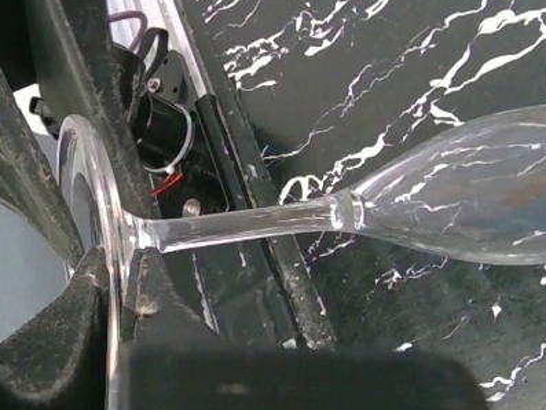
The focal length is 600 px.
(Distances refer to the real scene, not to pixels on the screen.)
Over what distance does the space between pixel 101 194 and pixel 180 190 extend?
0.370 m

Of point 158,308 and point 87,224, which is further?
point 87,224

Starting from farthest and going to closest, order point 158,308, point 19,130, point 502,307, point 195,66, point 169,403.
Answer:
1. point 195,66
2. point 502,307
3. point 19,130
4. point 158,308
5. point 169,403

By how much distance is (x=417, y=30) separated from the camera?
1.422ft

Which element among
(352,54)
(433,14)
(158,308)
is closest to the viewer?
(158,308)

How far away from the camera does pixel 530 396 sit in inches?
13.43

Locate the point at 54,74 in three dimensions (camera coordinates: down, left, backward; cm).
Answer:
(-3.9, 6.5, -16.9)

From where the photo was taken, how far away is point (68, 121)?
0.544 feet

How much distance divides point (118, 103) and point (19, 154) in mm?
31

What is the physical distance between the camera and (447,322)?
373 mm

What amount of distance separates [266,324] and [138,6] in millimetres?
395

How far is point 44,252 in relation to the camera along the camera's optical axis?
627 millimetres

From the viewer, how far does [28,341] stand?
80 mm

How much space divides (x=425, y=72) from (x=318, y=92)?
8.2 cm

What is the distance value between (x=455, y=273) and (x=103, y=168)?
0.273 metres

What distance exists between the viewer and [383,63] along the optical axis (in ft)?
1.453

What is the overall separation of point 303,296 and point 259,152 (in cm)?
12.4

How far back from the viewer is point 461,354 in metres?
0.365

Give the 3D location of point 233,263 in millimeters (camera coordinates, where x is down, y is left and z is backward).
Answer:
(46, 33, -478)

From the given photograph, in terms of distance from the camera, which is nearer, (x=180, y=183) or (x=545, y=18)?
(x=545, y=18)

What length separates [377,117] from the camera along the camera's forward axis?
435 mm

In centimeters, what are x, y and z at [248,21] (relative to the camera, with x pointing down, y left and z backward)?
(-16.4, 2.3, -53.3)

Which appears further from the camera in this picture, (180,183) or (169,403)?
(180,183)
